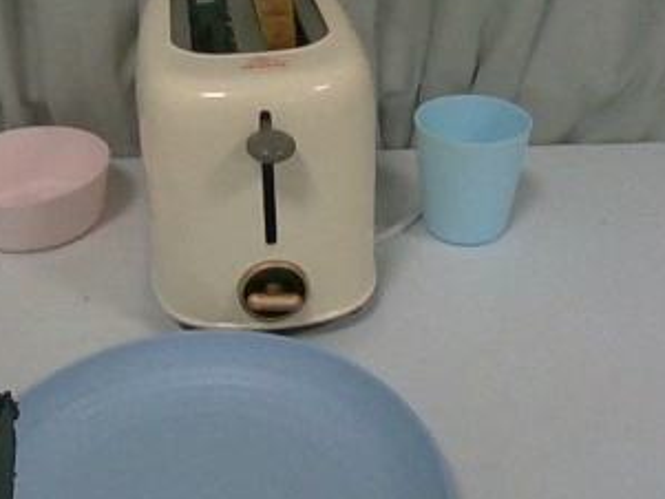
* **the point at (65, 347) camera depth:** 522 mm.
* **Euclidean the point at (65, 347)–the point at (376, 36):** 318 mm.
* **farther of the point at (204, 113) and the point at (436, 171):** The point at (436, 171).
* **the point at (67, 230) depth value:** 606 mm.
